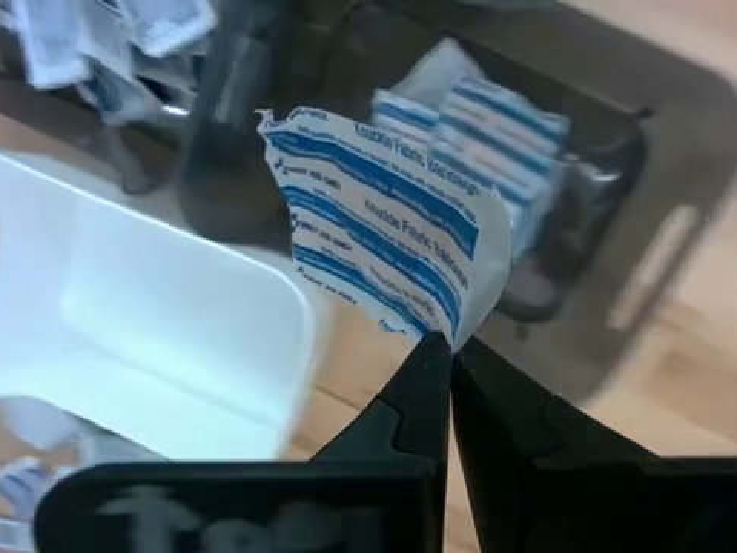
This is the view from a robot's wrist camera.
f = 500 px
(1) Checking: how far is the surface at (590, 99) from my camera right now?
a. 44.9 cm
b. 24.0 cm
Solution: b
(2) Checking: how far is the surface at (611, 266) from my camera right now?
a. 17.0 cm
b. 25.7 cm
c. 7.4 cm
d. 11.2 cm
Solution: b
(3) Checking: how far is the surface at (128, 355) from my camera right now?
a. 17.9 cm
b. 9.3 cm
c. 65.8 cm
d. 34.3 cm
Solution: d
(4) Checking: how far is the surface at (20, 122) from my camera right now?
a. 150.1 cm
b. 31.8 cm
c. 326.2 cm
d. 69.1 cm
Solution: b
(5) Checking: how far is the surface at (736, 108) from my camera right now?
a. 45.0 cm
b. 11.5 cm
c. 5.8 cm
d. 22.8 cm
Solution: d
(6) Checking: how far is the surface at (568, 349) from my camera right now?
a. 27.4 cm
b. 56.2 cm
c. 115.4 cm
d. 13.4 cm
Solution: a
